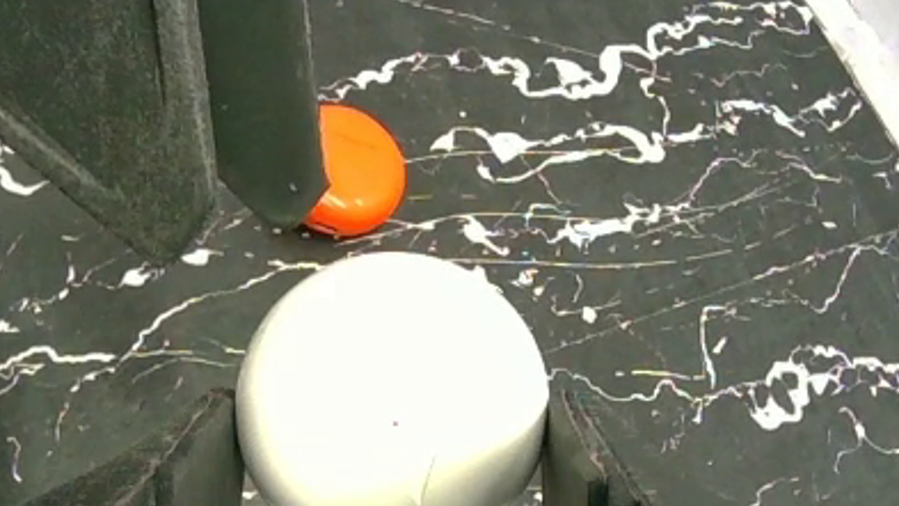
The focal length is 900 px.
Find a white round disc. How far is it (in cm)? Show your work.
Position in the image: (394, 388)
Endpoints: (244, 369), (541, 444)
Size in the image = sqrt((541 - 244)^2 + (444 - 369)^2) = 306 px
True size ≈ 4.7 cm
Depth = focal length * true size / size in the image = 900 * 4.7 / 306 = 13.8 cm
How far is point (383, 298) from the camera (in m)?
0.136
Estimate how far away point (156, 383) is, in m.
0.280
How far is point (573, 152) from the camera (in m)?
0.396
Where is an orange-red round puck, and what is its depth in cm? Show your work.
Position in the image: (360, 149)
Endpoints: (352, 235), (367, 114)
Size in the image = sqrt((367 - 352)^2 + (235 - 114)^2) = 122 px
True size ≈ 4.6 cm
Depth = focal length * true size / size in the image = 900 * 4.6 / 122 = 33.9 cm
